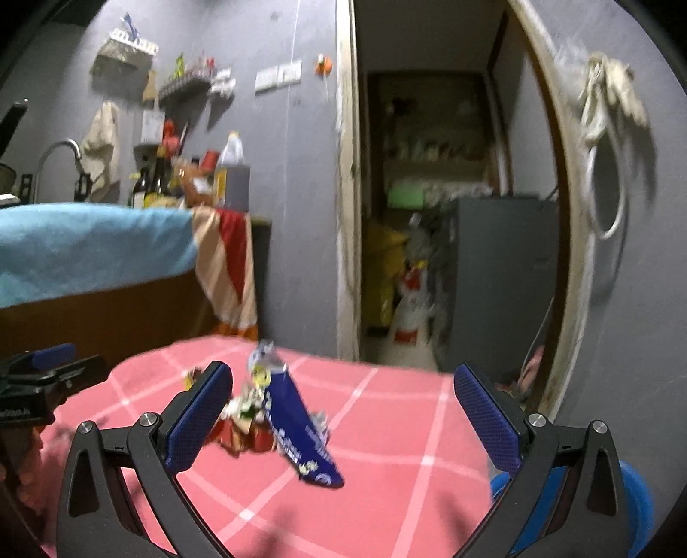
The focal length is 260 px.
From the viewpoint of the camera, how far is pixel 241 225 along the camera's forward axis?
59.2 cm

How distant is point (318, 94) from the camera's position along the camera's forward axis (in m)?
0.634

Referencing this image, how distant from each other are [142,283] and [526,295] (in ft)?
4.033

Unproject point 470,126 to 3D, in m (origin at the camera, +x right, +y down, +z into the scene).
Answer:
(0.971, -1.201, 1.541)

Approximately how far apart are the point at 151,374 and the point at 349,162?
0.663 metres

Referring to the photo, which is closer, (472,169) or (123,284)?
(123,284)

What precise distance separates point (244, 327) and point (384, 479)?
0.530 m

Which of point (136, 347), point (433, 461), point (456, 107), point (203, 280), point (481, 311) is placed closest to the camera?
point (433, 461)

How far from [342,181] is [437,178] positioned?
4.429ft

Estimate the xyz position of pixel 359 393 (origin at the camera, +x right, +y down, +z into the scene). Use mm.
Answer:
(22, 131, 304)

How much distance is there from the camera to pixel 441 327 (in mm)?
1252

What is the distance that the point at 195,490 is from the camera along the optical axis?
13.4cm

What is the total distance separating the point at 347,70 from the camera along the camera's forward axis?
60.4cm

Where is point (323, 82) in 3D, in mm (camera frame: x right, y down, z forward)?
(-52, -616, 621)

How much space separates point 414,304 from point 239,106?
1376mm

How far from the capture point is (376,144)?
1.741m

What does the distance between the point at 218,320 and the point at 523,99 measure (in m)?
1.756

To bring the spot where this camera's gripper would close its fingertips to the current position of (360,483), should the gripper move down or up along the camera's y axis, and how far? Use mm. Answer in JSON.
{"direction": "down", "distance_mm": 116}

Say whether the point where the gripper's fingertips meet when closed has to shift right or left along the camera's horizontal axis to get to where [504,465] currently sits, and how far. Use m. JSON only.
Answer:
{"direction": "right", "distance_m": 0.050}

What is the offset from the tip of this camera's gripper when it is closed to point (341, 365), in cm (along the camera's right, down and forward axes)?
(0.0, 8.0, 24.4)

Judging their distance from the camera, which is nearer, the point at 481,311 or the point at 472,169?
the point at 481,311

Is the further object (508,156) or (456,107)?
(456,107)

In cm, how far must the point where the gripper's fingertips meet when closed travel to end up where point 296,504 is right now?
12.6

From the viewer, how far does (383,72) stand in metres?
1.601

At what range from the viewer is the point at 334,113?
25.19 inches

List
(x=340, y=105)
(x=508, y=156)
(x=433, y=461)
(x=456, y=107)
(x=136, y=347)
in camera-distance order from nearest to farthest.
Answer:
(x=433, y=461), (x=136, y=347), (x=340, y=105), (x=508, y=156), (x=456, y=107)

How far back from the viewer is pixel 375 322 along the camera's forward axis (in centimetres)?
169.4
